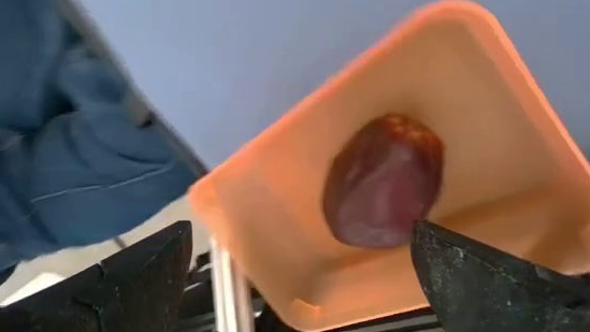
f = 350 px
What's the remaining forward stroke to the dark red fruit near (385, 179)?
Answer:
About 0.069m.
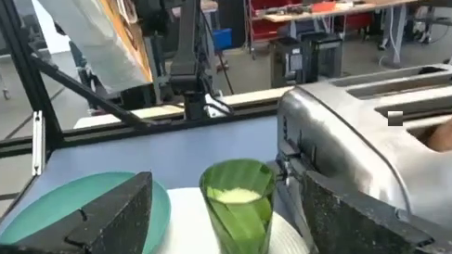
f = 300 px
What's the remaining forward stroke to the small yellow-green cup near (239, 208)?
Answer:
About 0.169m.
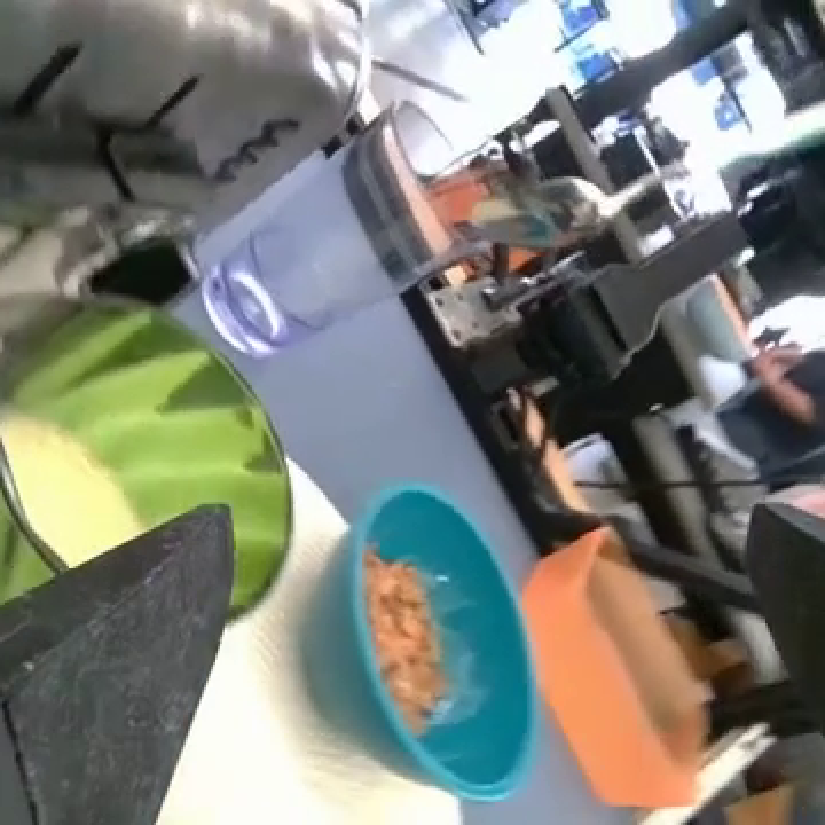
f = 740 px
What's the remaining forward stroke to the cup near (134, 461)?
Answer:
About 0.129m.
